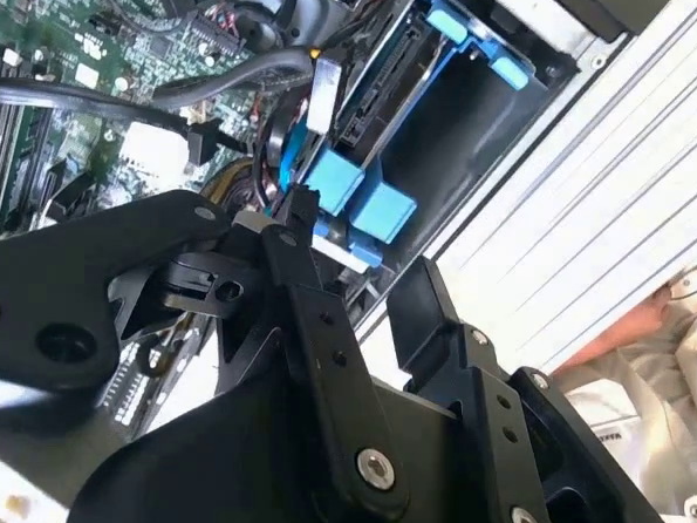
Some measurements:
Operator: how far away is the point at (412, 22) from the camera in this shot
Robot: 18.4 cm.
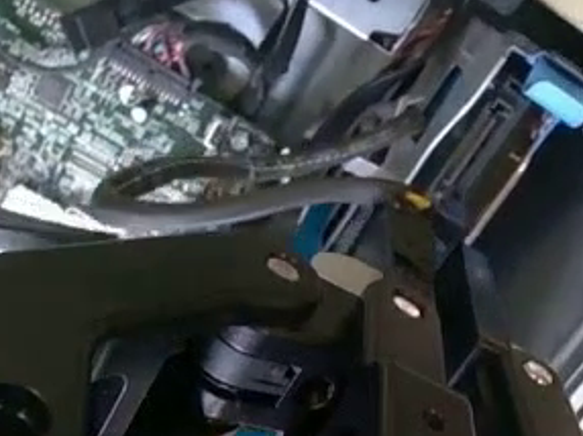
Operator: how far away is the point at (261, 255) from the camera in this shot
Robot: 11.3 cm.
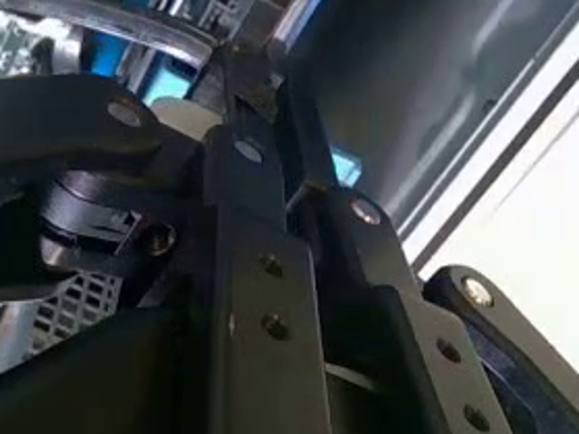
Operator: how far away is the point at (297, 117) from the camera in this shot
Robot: 14.1 cm.
